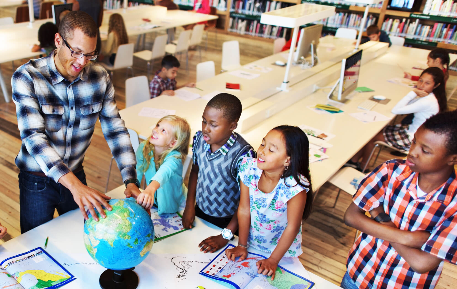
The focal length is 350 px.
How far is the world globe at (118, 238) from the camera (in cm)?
125.8
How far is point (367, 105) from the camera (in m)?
3.725
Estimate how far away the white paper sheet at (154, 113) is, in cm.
313.3
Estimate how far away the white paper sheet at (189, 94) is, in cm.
358.0
